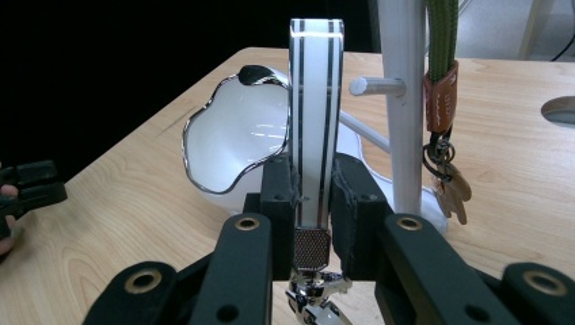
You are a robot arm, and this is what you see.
The distance from the camera to the point at (572, 174) comes out to 0.23 m.
Seen from the camera, the point at (548, 129) lies at a depth of 0.26 m.
In the comparison between the point at (109, 263) and the point at (387, 218), the closer to the camera is the point at (387, 218).
The z-distance from the camera to the point at (65, 312) is 0.28 m.
